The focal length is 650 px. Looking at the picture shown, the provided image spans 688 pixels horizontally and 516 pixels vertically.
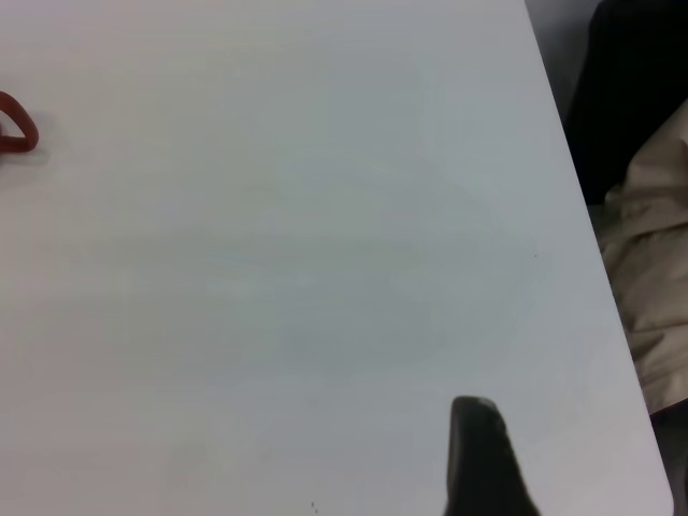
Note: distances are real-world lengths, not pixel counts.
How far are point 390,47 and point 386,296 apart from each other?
27.0 cm

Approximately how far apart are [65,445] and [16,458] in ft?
0.096

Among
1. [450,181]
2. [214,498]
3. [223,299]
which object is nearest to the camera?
[214,498]

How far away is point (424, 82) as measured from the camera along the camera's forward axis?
611mm

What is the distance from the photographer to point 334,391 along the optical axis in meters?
0.453

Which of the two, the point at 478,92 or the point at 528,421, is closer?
the point at 528,421

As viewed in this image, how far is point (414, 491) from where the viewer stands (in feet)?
1.392

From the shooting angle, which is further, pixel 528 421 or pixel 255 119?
pixel 255 119

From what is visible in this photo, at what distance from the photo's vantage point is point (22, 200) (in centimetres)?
51.0

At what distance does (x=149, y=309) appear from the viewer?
47.3 centimetres

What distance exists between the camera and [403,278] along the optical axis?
0.503 meters

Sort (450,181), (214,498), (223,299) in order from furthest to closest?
(450,181), (223,299), (214,498)

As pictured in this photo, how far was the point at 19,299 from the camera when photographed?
0.468 meters

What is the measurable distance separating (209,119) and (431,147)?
0.194 meters

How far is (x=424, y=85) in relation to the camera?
0.609m

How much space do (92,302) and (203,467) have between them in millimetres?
145

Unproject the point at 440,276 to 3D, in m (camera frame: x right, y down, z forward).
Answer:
(0.079, 0.010, 0.507)

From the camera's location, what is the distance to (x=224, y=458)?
424 mm

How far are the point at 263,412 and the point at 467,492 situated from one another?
1.198ft

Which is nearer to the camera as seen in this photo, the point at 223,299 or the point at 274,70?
the point at 223,299

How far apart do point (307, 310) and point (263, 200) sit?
10.4 cm

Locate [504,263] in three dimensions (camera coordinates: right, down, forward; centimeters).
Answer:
(13.2, 0.0, 51.8)

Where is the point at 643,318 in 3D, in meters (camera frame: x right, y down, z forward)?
(0.381, 0.069, 0.824)
